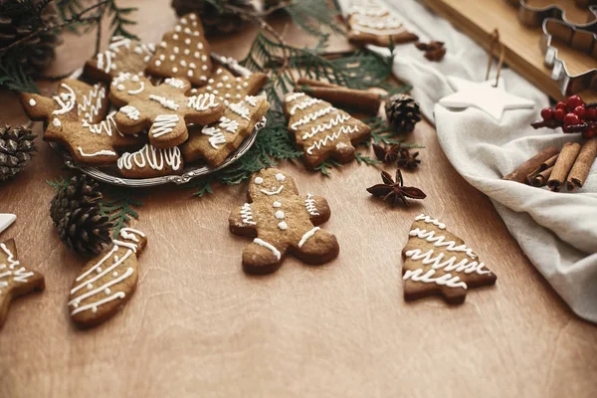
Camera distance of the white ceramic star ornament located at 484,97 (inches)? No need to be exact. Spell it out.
Thirty inches.

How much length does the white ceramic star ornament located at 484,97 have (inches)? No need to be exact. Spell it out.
Three inches.

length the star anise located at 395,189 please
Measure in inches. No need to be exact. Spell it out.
Two inches.

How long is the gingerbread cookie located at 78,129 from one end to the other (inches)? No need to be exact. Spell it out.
Four inches.

